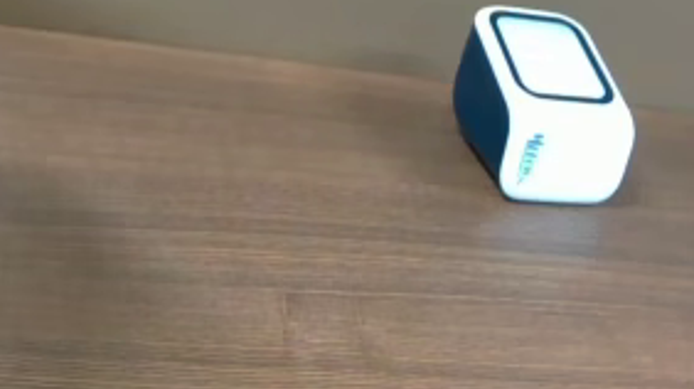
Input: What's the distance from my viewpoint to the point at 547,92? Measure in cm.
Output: About 51 cm.
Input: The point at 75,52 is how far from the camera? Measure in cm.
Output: About 57 cm.
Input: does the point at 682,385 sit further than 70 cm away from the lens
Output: No.
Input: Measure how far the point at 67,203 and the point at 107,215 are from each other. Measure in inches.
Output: About 1 in.
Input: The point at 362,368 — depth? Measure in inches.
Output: About 14 in.
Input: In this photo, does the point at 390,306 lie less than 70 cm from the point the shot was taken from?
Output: Yes.
